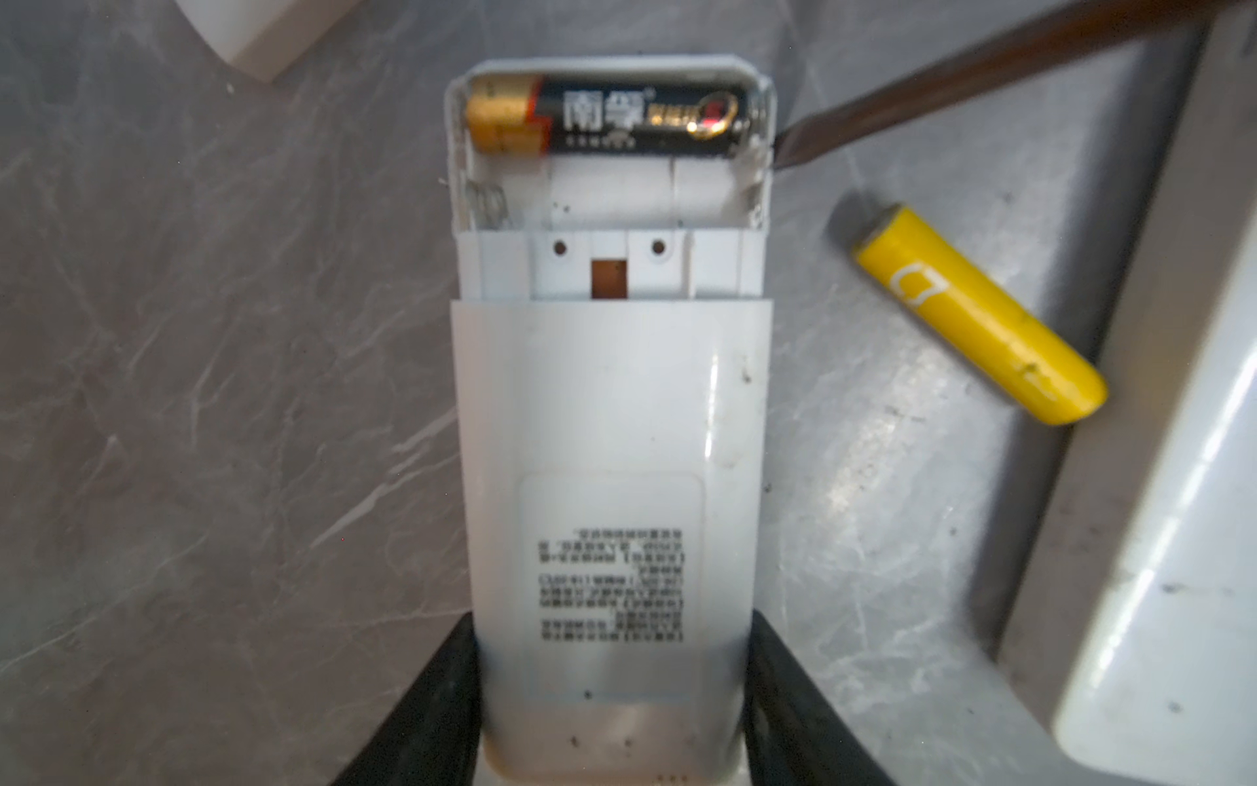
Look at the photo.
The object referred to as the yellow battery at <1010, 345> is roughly 4 cm long.
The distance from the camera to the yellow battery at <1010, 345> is 7 cm.
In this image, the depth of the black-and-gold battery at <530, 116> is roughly 7 cm.
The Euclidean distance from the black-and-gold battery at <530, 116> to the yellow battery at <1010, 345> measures 8 cm.
